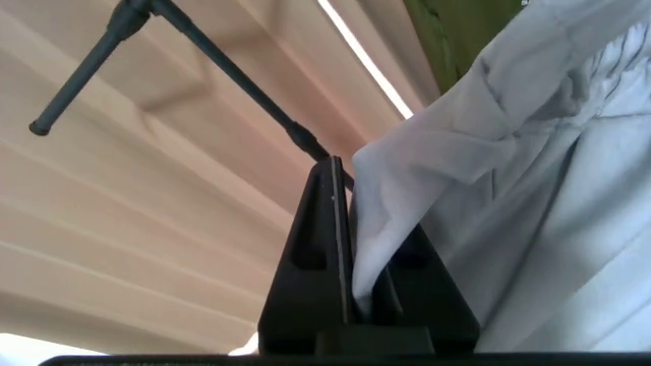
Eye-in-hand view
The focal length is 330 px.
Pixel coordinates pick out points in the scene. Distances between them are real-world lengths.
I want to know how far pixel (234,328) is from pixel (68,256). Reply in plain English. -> Around 71.7 cm, point to point.
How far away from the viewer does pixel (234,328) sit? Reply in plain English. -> It's roughly 139.9 cm from the lens.
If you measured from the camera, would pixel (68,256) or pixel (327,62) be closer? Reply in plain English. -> That's pixel (327,62).
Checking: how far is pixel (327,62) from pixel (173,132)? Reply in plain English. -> roughly 35.5 cm
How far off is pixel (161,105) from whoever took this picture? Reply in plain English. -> About 66.7 cm from the camera.
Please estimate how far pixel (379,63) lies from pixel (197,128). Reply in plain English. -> Around 40.7 cm.
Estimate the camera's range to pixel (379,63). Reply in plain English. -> Roughly 66.8 cm.
